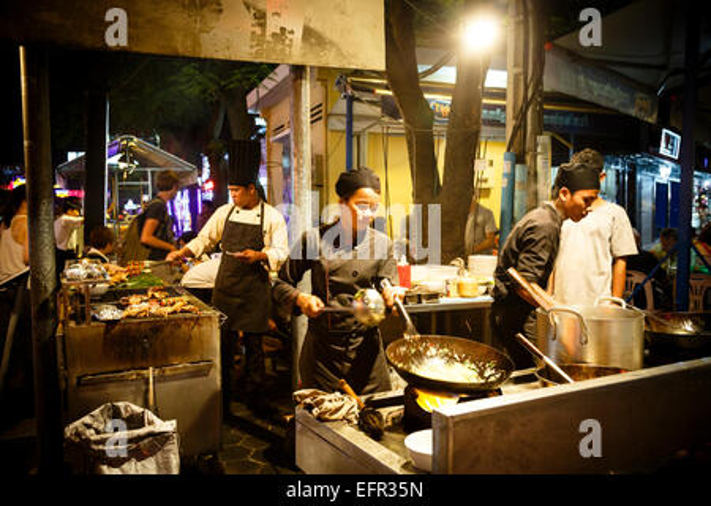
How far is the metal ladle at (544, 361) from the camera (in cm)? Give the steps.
Opposite edges: (515, 334), (571, 383)
Physical span ≈ 32.4 cm
Span in the image = √((571 - 515)² + (383 - 334)²) = 74 px
Focal length ≈ 490 px
Depth = focal length · physical span / span in the image = 490 · 32.4 / 74 = 214.5 cm
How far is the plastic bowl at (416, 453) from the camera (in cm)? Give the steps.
Opposite edges: (423, 429), (423, 471)
Physical span ≈ 14.9 cm
Span in the image = 471 - 429 = 42 px
Depth = focal length · physical span / span in the image = 490 · 14.9 / 42 = 173.8 cm
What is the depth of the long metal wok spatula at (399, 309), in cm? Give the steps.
Opposite edges: (382, 279), (414, 335)
Physical span ≈ 36.5 cm
Span in the image = √((414 - 382)² + (335 - 279)²) = 64 px
Depth = focal length · physical span / span in the image = 490 · 36.5 / 64 = 279.5 cm
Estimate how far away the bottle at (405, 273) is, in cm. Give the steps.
Opposite edges: (403, 254), (405, 288)
Physical span ≈ 34.6 cm
Span in the image = √((405 - 403)² + (288 - 254)²) = 34 px
Depth = focal length · physical span / span in the image = 490 · 34.6 / 34 = 498.6 cm
